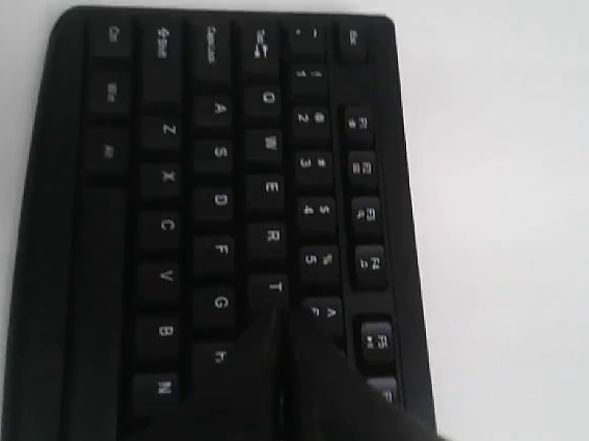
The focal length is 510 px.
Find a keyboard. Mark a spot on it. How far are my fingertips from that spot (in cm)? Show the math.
Where the fingertips would meet: at (283, 371), depth ≈ 12.0 cm
Keyboard: at (218, 176), depth ≈ 19.2 cm
Ahead = object depth − fingertip depth = 19.2 − 12.0 = 7.2 cm
Right of the fingertips ≈ -2.3 cm
Down from the fingertips ≈ -5.3 cm
Total distance = √(ahead² + right² + down²) = √(7.2² + (-2.3)² + (-5.3)²) = 9.2 cm
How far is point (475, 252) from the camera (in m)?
0.22
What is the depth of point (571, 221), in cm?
22.9
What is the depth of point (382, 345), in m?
0.18
